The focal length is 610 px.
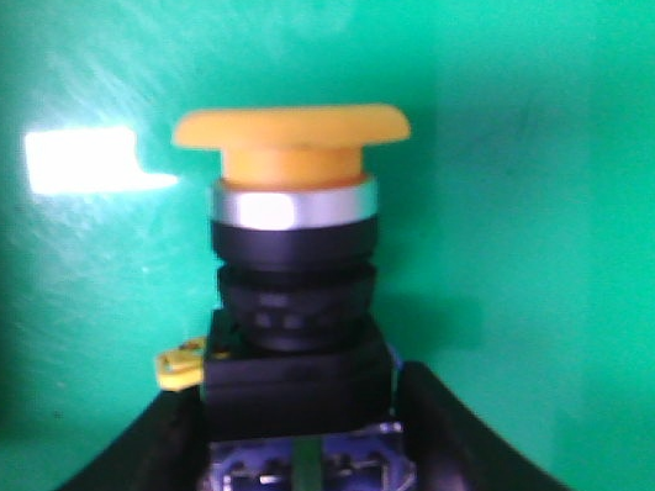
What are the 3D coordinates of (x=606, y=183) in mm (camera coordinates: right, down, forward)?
(61, -14, 138)

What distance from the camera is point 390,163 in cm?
12.9

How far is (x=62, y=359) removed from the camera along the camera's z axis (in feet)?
0.41

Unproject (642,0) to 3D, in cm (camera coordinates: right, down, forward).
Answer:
(6.5, -5.1, 13.1)

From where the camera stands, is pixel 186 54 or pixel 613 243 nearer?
pixel 186 54

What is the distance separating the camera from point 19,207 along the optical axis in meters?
0.12

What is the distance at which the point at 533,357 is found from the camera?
0.465 ft

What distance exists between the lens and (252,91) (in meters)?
0.12

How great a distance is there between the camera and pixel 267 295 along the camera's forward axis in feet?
0.30

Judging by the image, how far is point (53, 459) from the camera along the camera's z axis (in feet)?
0.42

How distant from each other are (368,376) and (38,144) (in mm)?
77

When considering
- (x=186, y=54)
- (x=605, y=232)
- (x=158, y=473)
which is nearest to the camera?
(x=158, y=473)

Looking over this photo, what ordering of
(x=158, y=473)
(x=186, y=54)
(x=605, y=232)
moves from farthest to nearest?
1. (x=605, y=232)
2. (x=186, y=54)
3. (x=158, y=473)

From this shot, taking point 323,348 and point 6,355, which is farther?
point 6,355

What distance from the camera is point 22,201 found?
118 millimetres

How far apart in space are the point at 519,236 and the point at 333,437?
0.07 metres

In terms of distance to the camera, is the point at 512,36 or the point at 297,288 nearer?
the point at 297,288

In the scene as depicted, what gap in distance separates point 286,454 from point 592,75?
0.10 m

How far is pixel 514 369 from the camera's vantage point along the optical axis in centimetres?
14.2

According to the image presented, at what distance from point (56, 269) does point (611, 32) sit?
0.12 meters

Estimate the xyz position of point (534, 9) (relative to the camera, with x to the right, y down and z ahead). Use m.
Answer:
(0.042, -0.048, 0.128)

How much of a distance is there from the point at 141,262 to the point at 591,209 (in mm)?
98

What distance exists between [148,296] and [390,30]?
74 millimetres
